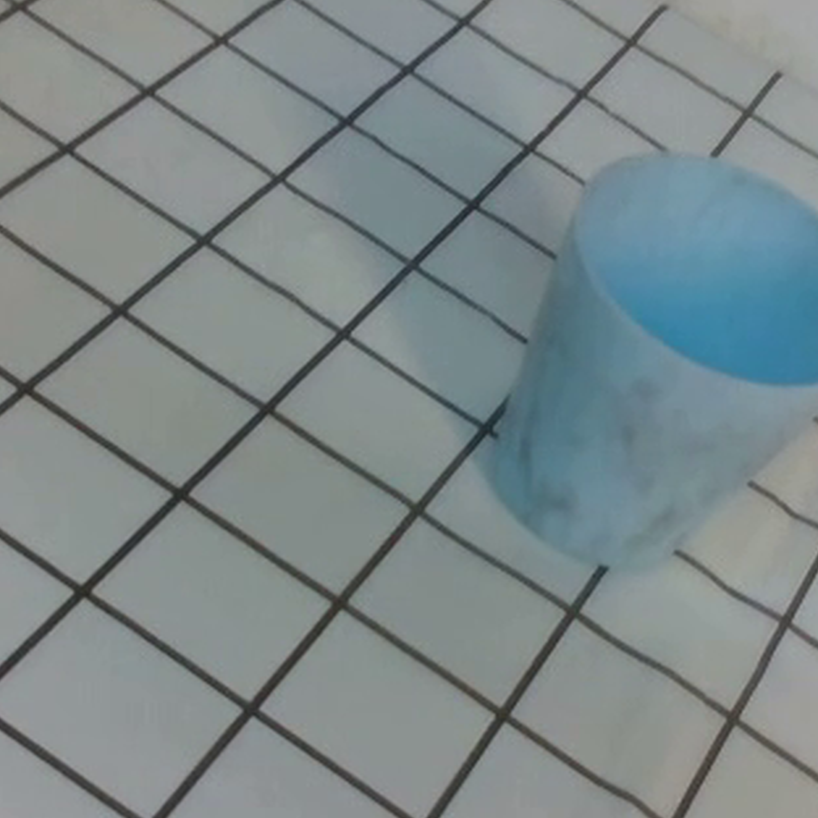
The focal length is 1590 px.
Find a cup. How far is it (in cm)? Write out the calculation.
Pixel: (711, 313)
Edges: (620, 564), (759, 179)
Size in the image = √((759 - 620)² + (564 - 179)²) = 409 px
True size ≈ 10.3 cm
Depth = focal length · true size / size in the image = 1590 · 10.3 / 409 = 40.0 cm
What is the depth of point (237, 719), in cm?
36.8
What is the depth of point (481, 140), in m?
0.517
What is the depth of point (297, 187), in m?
0.479
